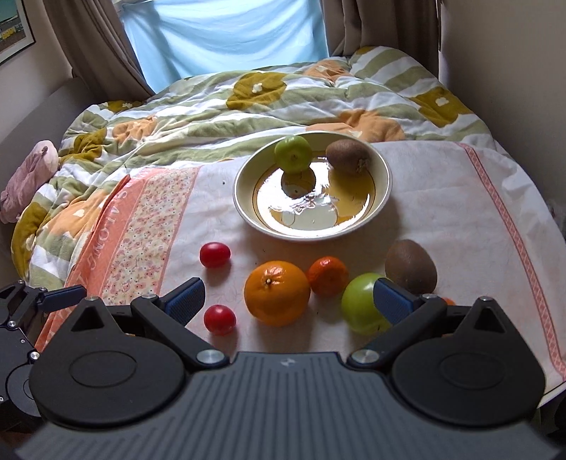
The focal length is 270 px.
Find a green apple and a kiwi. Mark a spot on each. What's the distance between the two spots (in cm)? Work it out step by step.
Green apple: at (293, 153), depth ≈ 34.4 cm
Kiwi: at (348, 156), depth ≈ 32.5 cm
Offset across the image ≈ 7.1 cm
Depth offset = 34.4 − 32.5 = 1.9 cm
Total distance = √(offset across the image² + depth offset²) = √(7.1² + 1.9²) = 7.3 cm
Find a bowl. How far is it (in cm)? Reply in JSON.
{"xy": [384, 184], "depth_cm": 30.6}
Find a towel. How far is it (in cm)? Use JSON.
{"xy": [442, 198], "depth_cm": 30.9}
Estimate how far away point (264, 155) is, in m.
0.384
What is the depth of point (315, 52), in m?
1.318
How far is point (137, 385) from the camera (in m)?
0.041
